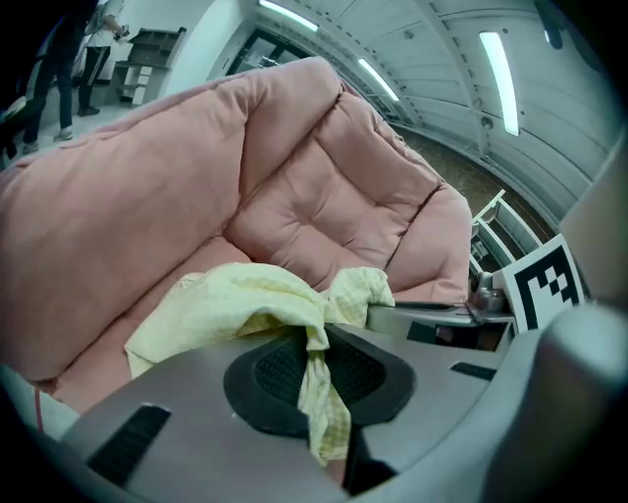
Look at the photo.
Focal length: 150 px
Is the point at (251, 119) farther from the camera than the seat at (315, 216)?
No.
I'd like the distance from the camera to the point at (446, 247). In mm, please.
286 mm.
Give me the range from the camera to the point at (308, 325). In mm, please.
93 mm.
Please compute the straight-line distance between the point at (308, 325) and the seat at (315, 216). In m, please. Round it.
0.26 m.
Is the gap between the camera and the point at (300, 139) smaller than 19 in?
Yes.
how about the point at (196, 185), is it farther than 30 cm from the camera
No.
